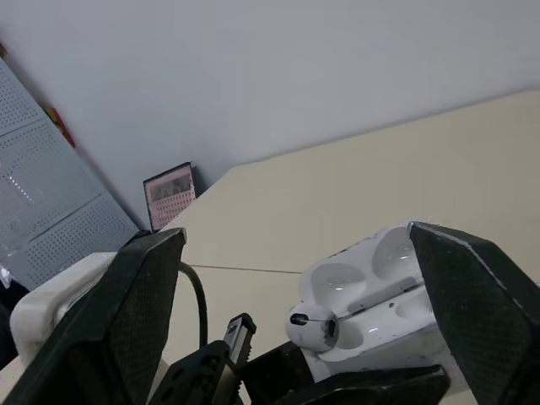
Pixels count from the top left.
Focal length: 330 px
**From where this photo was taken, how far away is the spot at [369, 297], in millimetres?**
114 millimeters

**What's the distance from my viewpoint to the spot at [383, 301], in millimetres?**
113 millimeters

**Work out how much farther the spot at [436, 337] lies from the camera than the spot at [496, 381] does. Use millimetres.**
32 millimeters

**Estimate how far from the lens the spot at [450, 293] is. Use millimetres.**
81 millimeters

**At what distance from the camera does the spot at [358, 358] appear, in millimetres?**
103 millimeters

